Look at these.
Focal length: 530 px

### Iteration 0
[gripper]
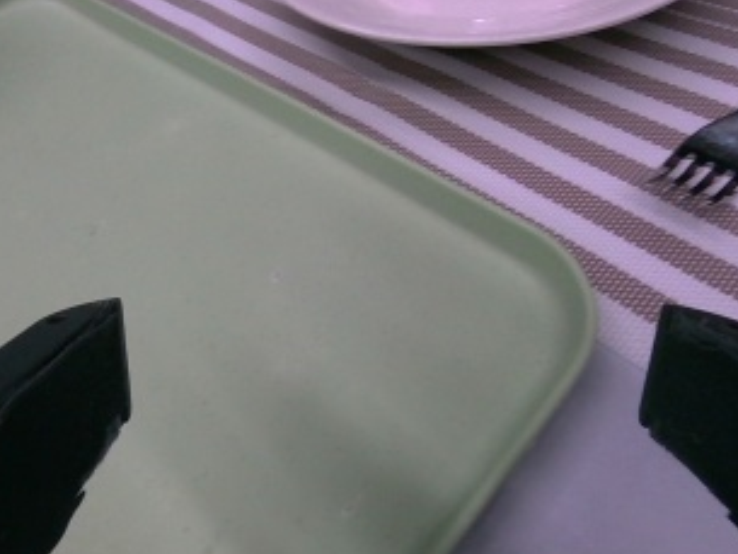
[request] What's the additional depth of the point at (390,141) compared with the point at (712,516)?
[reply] around 79 mm
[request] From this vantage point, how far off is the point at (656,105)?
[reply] around 210 mm
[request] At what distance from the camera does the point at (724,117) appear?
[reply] around 198 mm
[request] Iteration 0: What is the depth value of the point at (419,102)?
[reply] around 222 mm

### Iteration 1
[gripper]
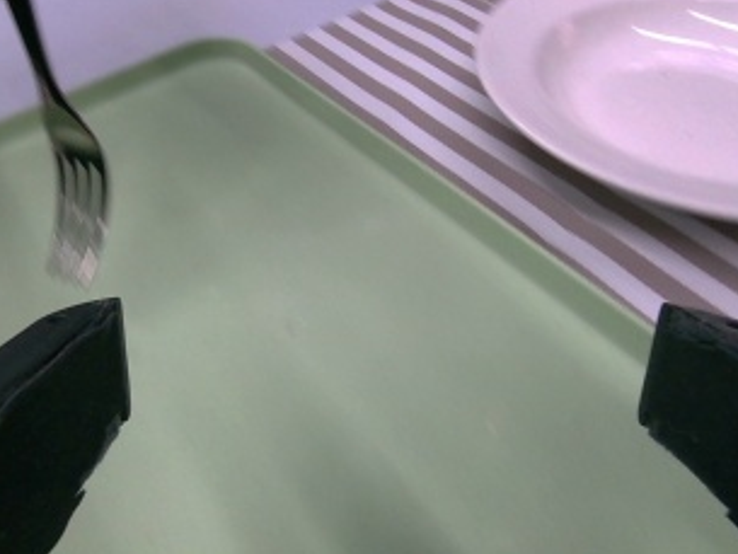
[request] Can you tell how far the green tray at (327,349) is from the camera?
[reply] around 191 mm
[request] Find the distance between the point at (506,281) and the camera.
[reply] around 206 mm
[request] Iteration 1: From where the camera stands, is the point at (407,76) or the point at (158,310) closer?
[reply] the point at (158,310)
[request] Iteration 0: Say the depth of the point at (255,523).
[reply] around 135 mm
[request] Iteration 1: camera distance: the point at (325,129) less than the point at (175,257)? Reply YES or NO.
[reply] NO
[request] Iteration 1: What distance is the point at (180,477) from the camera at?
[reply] around 163 mm
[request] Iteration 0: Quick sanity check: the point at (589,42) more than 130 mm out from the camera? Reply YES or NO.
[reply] YES
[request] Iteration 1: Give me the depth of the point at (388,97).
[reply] around 292 mm
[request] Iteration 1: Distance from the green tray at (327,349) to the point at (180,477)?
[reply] around 65 mm
